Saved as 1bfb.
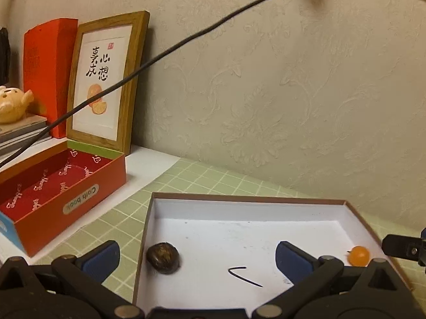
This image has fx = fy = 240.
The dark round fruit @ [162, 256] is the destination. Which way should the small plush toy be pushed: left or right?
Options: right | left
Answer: right
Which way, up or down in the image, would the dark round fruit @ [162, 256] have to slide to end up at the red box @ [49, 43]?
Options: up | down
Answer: up
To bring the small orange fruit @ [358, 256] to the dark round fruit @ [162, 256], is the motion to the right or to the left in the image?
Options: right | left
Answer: left
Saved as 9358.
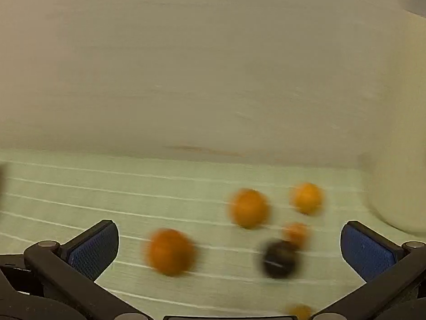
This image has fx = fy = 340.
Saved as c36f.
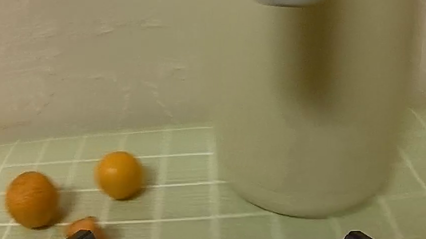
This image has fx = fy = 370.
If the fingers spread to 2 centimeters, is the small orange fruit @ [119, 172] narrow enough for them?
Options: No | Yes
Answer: No
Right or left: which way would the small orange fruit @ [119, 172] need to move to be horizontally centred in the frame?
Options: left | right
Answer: right
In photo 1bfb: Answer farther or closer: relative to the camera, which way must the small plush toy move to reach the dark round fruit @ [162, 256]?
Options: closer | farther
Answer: closer
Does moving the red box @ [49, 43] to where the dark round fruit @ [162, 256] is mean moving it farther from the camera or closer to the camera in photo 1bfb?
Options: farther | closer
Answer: closer
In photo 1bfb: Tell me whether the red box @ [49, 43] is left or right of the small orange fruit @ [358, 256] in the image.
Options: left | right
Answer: left
